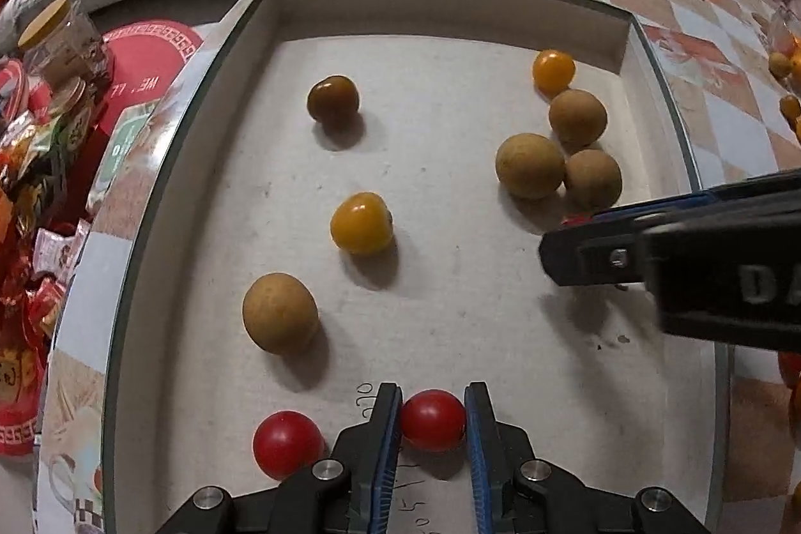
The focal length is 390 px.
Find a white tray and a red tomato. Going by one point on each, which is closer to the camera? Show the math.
White tray: at (613, 400), depth ~ 13.4 cm
Red tomato: at (432, 414), depth ~ 10.8 cm
Compare the depths: 10.8 < 13.4
Closer to the camera: red tomato
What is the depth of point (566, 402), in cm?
13.2
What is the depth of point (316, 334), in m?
0.132
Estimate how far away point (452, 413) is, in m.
0.108
